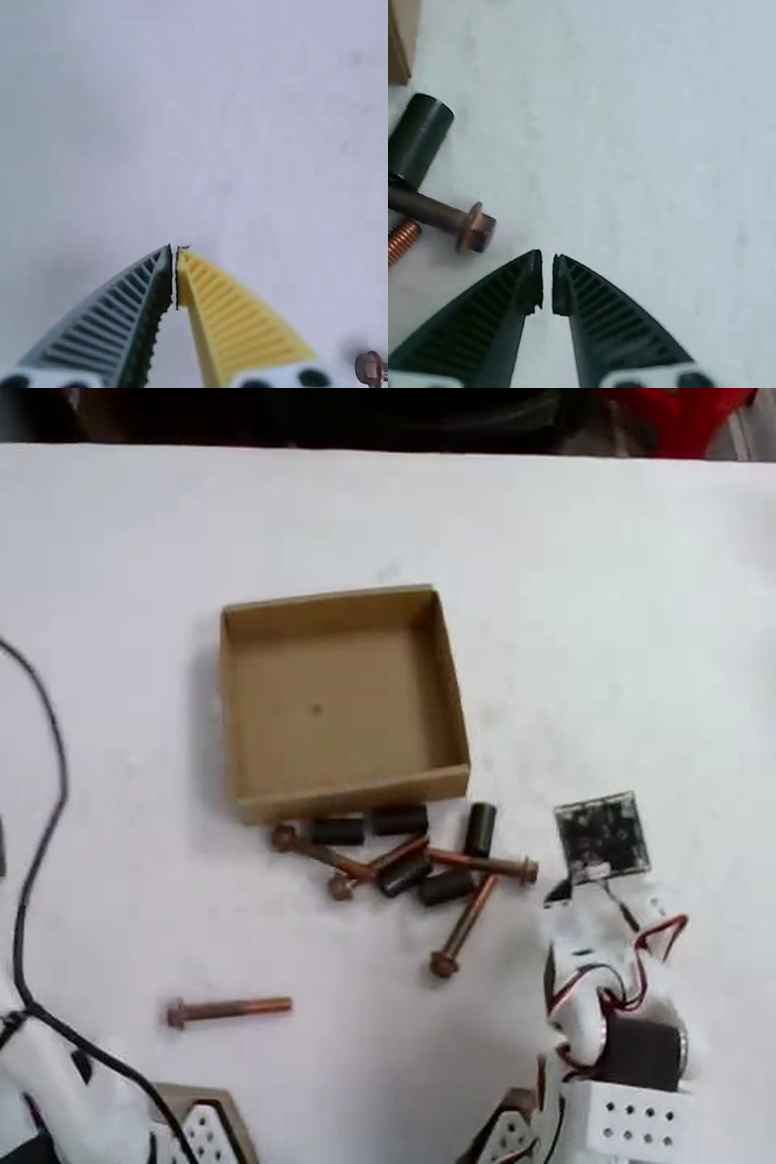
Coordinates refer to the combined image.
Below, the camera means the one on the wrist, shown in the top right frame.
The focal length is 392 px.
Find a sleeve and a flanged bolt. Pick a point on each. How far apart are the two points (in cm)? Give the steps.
Sleeve: at (413, 139), depth ≈ 14.0 cm
Flanged bolt: at (396, 197), depth ≈ 13.9 cm
Difference in the image plane ≈ 2.1 cm
Depth difference = 14.0 - 13.9 = 0.1 cm
Distance = sqrt(difference in the image plane^2 + depth difference^2) = sqrt(2.1^2 + 0.1^2) = 2.1 cm
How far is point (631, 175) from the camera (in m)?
0.178
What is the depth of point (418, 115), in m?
0.142
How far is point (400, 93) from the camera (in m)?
0.162
